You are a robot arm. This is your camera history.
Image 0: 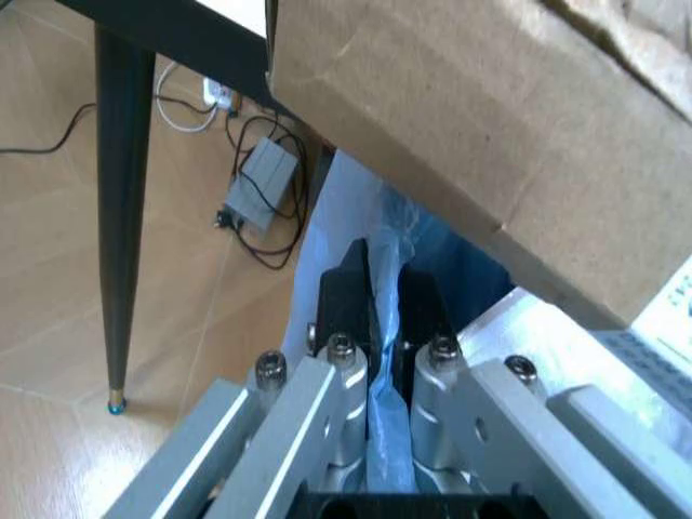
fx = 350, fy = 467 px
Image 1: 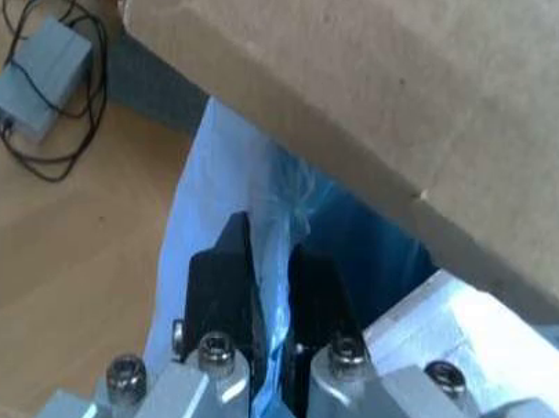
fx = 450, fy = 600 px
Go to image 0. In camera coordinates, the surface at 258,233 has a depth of 40.8 in.
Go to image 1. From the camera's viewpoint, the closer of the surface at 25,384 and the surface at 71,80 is the surface at 25,384.
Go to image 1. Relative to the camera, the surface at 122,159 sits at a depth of 40.5 in.
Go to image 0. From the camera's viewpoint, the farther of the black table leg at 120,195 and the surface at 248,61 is the black table leg at 120,195.
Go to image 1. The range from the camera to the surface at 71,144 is 39.1 in.
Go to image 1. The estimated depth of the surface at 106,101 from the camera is 42.6 in.
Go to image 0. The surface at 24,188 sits 33.4 in from the camera.
